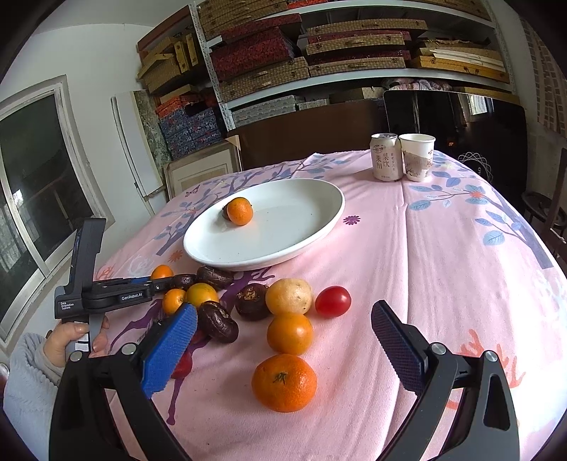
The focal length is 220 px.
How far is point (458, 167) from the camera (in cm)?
34.2
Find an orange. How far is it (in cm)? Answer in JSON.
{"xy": [284, 381], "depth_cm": 11.6}
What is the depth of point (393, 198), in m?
0.325
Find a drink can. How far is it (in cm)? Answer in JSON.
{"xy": [385, 144], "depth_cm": 34.6}
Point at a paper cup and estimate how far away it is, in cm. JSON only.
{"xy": [416, 146], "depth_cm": 30.8}
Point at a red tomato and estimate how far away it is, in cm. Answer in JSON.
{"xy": [333, 301], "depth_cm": 17.8}
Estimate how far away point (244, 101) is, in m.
1.078
